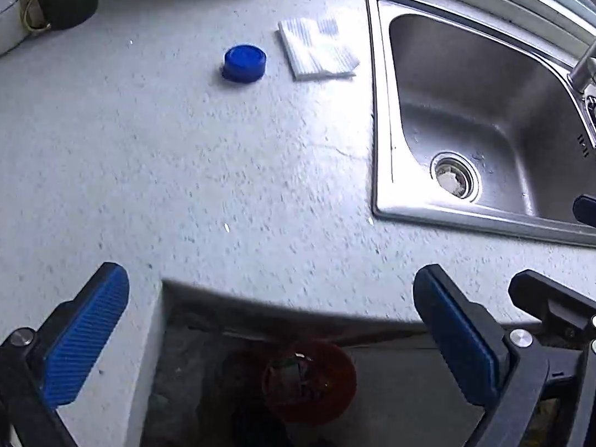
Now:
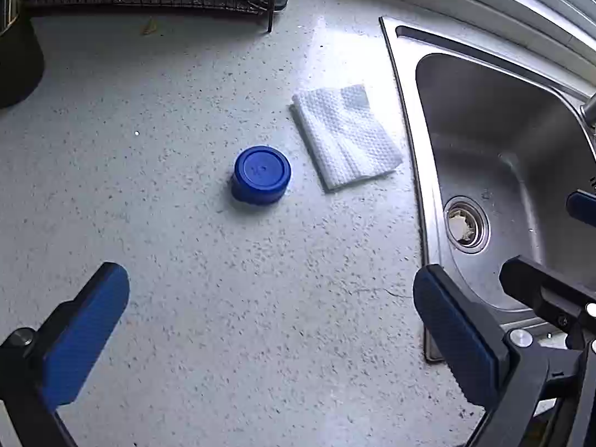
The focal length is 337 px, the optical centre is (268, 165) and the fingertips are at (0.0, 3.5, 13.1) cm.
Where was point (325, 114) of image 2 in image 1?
[301, 34]
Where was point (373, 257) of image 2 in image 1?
[327, 125]
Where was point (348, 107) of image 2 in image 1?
[321, 32]
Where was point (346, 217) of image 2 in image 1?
[307, 96]
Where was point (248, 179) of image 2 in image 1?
[233, 62]
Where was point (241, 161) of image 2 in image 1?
[230, 52]
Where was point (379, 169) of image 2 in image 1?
[340, 69]
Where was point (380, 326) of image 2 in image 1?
[329, 174]
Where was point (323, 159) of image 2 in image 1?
[294, 58]
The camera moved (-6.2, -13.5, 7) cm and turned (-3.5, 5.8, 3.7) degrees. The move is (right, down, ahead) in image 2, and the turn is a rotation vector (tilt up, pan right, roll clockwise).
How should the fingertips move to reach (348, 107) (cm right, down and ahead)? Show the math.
Match in image 1: (321, 32)
Lens distortion: too large to triangulate
Depth ≈ 31.6 cm
Right of the camera ≈ 7.7 cm
Down from the camera ≈ -5.6 cm
From the fingertips = (right, down, depth) − fingertips = (7.7, -5.6, 31.6) − (0.0, 3.5, 13.1) = (7.7, -9.1, 18.5) cm
Would closing now pinch that exact spot? no
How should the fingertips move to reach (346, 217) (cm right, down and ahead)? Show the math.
Match in image 1: (307, 96)
Lens distortion: small
Corrected for the turn = (307, 96) rotated by (3.5, -5.8, -3.7) degrees = (268, 73)
Disparity in y = 73 − 217 = -144 px
Pixels from centre = 73 − 165 = -92 px
Depth = (focal length × move down − pixels from centre × move ahead) ÷ disparity = (337 × (-13.5) − (-92) × 7) ÷ (-144) = (-4549.5 − (-644)) ÷ (-144) = -3905.5 ÷ (-144) = 27.1 cm
Right of the camera = (x − centre x) × depth ÷ focal length = (346 − 268) × 27.1 ÷ 337 = 6.3 cm
Down from the camera = (y − centre y) × depth ÷ focal length = (217 − 165) × 27.1 ÷ 337 = 4.2 cm
From the fingertips = (right, down, depth) − fingertips = (6.3, 4.2, 27.1) − (0.0, 3.5, 13.1) = (6.3, 0.7, 14.0) cm
Would closing now pinch that exact spot? no
